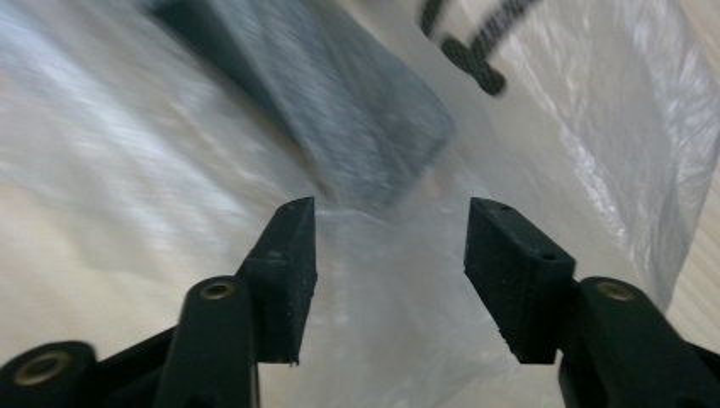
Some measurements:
What's the camera depth reading for the point at column 60, row 245? No need to be exact.
157 millimeters.
How far is the bag near column 128, row 170 from the point at column 60, row 245? No need to be exact.
42 millimeters.
Quick one: depth of the bag near column 128, row 170? No need to be exact.
162 millimeters.
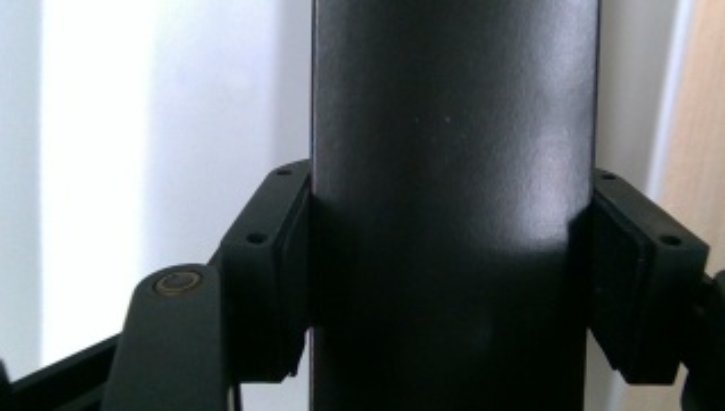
What's the camera depth reading for the point at column 673, row 273? No need to be exact.
71 millimeters.
How far is the point at column 321, row 264 from the black box near column 448, row 189? No need to be exact.
28 millimeters.
Quick one: depth of the white tray near column 130, row 98? No need to be exact.
156 millimeters.
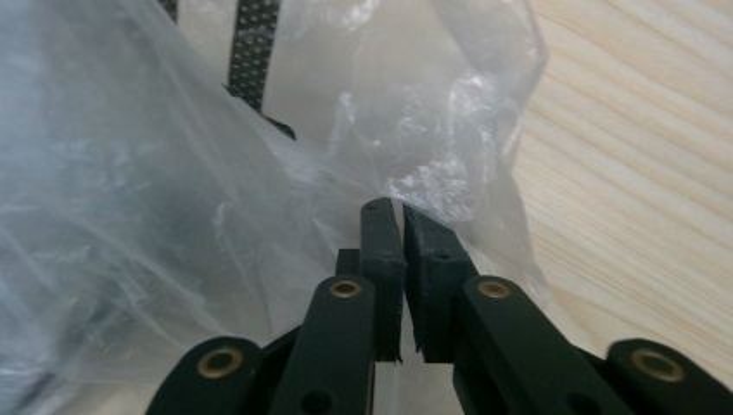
What's the camera depth reading for the point at column 635, row 61? No need to be exact.
131 millimeters.
How far is the point at column 583, row 312 from the point at column 408, row 175? No need to be exact.
73 millimeters.
Quick one: depth of the point at column 559, row 175? No need to be exact.
125 millimeters.
